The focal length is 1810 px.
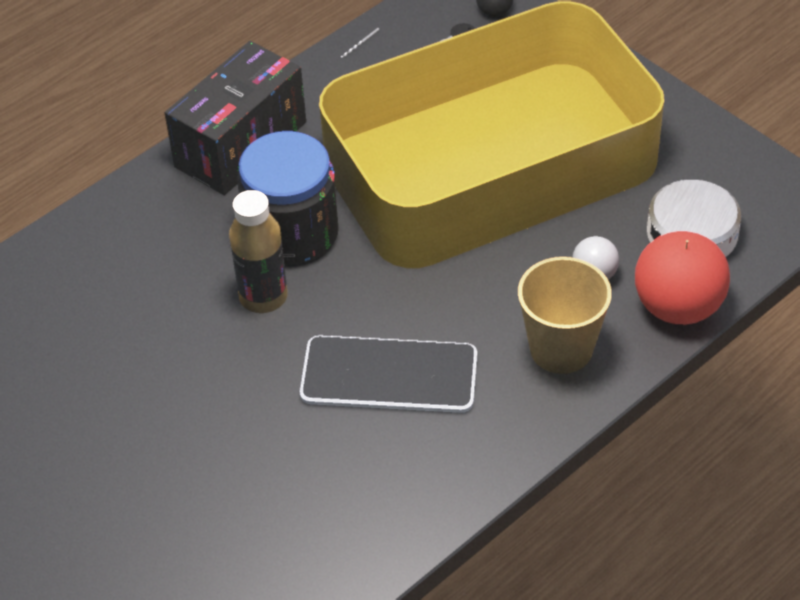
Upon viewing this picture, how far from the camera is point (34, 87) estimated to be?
297.2 centimetres

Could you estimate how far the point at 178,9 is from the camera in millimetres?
3086

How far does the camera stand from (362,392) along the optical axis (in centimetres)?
159.0

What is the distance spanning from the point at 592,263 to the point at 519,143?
0.198m

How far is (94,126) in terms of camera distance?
9.544 ft

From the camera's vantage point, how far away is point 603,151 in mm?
1688

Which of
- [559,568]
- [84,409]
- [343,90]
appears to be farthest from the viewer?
[559,568]

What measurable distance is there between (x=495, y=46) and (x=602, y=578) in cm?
83.4

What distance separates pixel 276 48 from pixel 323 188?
1409 millimetres

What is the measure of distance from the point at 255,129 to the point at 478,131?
0.735ft

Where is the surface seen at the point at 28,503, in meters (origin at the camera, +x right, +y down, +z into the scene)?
(-0.315, 0.173, 1.536)

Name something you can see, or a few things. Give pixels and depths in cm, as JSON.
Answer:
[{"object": "box", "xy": [234, 114], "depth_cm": 172.1}, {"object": "bin", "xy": [489, 131], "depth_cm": 180.0}]

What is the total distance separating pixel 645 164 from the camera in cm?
173.4

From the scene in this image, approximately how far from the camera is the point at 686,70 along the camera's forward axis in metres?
2.949

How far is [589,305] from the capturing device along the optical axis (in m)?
1.606

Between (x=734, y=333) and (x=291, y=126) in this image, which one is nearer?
(x=734, y=333)

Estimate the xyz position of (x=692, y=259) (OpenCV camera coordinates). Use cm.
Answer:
(25.7, -3.6, 158.7)

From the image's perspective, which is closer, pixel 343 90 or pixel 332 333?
pixel 332 333
